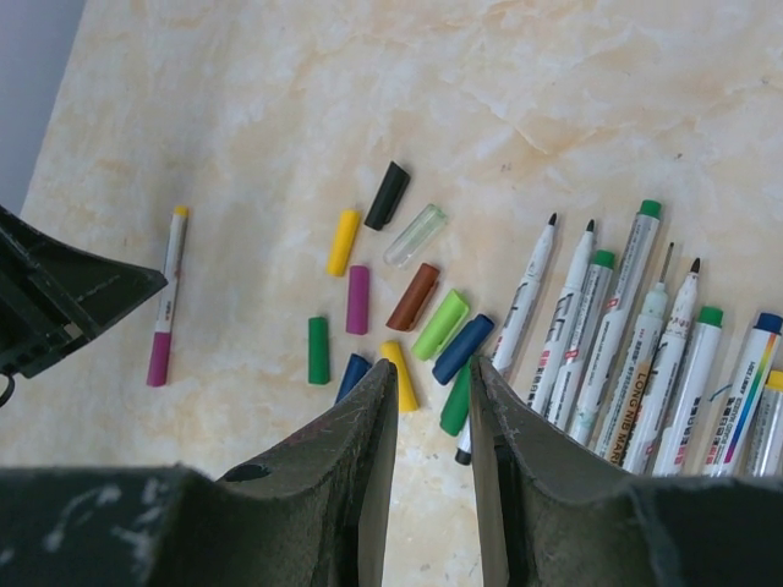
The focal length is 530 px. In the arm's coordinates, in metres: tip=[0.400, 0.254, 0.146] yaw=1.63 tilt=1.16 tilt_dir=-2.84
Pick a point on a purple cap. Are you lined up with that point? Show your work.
Purple cap: at (359, 272)
Where the gripper would land if lowered straight down: (559, 391)
Offset right in the picture ~ -0.117 m
Offset up in the picture ~ 0.073 m
Picture right, in the arm's axes = (cos(yaw), sin(yaw)) = (cos(1.63), sin(1.63)) = (-0.059, 0.998)
Picture up, in the arm's axes = (-sin(yaw), cos(yaw)) = (-0.998, -0.059)
Move = offset right * picture right + offset up * picture up = -0.117 * (-0.059, 0.998) + 0.073 * (-0.998, -0.059) = (-0.066, -0.121) m
New position = tip + move = (0.400, 0.254) + (-0.066, -0.121) = (0.334, 0.133) m
Length of the move = sqrt((-0.066)**2 + (-0.121)**2) = 0.138 m
Lined up (within 0.02 m)? 0.138 >= 0.02, so no
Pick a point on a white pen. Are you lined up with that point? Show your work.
White pen: at (525, 296)
Where the gripper would land if lowered straight down: (559, 391)
Offset right in the picture ~ -0.013 m
Offset up in the picture ~ 0.047 m
Picture right, in the arm's axes = (cos(yaw), sin(yaw)) = (cos(1.63), sin(1.63)) = (-0.059, 0.998)
Picture up, in the arm's axes = (-sin(yaw), cos(yaw)) = (-0.998, -0.059)
Move = offset right * picture right + offset up * picture up = -0.013 * (-0.059, 0.998) + 0.047 * (-0.998, -0.059) = (-0.046, -0.016) m
New position = tip + move = (0.400, 0.254) + (-0.046, -0.016) = (0.354, 0.238) m
Length of the move = sqrt((-0.046)**2 + (-0.016)**2) = 0.049 m
Lined up (within 0.02 m)? 0.049 >= 0.02, so no
